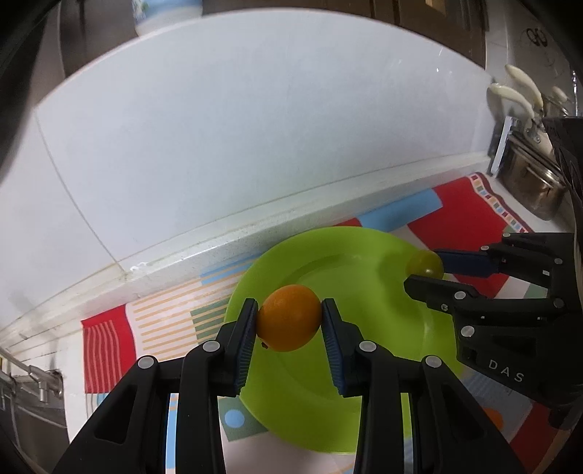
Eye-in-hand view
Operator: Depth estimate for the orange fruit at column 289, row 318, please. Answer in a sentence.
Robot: The range from the camera to the orange fruit at column 289, row 318 is 9.5 centimeters.
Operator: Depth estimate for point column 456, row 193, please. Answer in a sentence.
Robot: The range from the camera to point column 456, row 193 is 29.1 centimeters.
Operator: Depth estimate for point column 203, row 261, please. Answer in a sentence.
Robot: The range from the camera to point column 203, row 261 is 21.8 centimeters.
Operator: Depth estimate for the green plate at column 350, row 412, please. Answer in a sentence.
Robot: The range from the camera to the green plate at column 350, row 412 is 12.9 centimeters.
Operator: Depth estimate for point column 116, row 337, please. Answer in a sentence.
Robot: The range from the camera to point column 116, row 337 is 18.0 centimeters.
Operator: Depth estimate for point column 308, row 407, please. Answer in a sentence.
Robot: The range from the camera to point column 308, row 407 is 13.4 centimeters.
